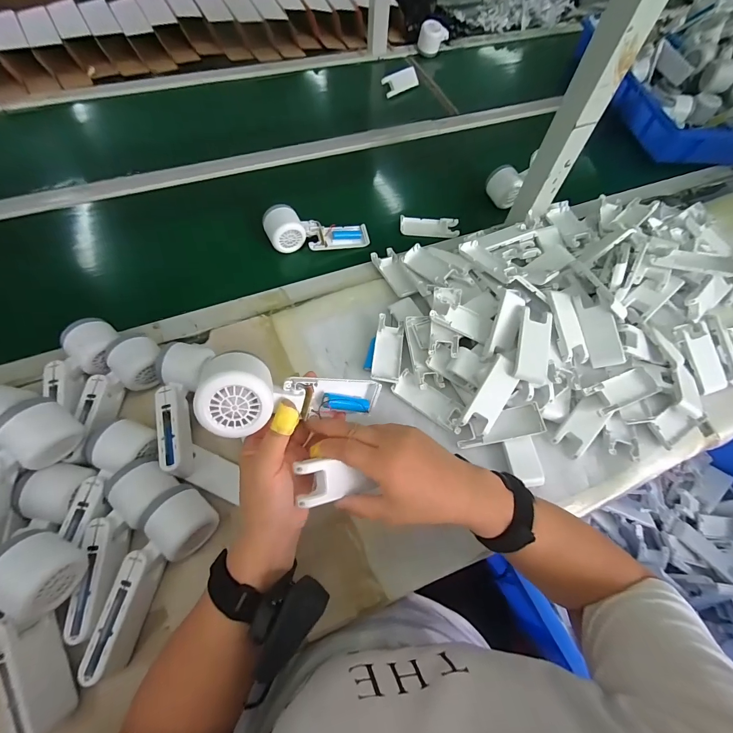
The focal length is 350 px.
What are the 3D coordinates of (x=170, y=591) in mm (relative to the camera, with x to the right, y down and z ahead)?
(-204, 234, 363)

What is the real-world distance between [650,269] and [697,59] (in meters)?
0.619

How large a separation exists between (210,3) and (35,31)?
359 mm

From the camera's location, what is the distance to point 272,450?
0.286 m

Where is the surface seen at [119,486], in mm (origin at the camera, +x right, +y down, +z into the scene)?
(-258, 126, 365)

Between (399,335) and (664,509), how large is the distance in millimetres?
550

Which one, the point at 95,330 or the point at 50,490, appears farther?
the point at 95,330

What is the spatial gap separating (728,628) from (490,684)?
1.997 ft

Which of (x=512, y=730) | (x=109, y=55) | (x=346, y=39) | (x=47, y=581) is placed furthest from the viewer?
(x=346, y=39)

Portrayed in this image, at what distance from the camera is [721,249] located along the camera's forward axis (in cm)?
60.6

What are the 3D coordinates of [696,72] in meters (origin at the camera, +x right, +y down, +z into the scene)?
(0.682, -0.608, 0.723)

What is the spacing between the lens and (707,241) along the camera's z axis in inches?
24.36

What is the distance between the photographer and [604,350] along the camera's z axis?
0.459 m

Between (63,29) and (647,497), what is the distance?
1.432 metres

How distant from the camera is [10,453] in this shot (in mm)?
340

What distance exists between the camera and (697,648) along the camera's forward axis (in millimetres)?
241

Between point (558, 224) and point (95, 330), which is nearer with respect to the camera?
point (95, 330)

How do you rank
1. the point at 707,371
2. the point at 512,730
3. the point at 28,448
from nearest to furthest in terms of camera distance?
the point at 512,730 → the point at 28,448 → the point at 707,371

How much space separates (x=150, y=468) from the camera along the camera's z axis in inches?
14.78

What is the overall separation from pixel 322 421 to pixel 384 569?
0.195 metres

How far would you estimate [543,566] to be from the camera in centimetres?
29.9

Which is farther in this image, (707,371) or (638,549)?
(638,549)

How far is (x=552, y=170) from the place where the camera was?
50.4 cm
